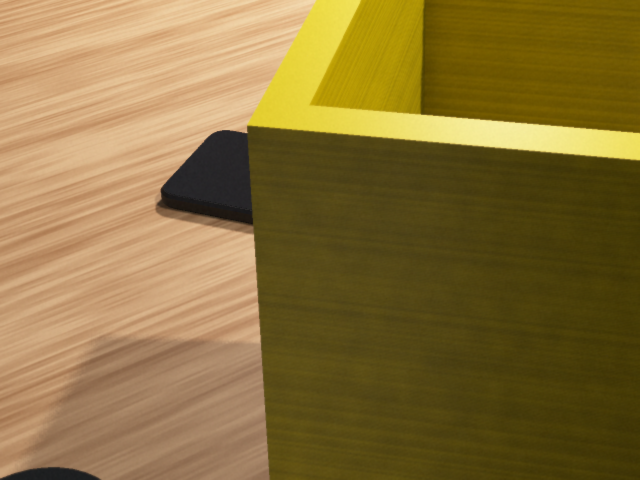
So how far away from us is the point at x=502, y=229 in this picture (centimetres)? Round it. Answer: roughly 33 cm
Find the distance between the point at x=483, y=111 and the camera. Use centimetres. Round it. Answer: roughly 53 cm
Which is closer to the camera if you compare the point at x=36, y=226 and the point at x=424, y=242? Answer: the point at x=424, y=242
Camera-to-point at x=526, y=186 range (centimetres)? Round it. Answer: roughly 32 cm
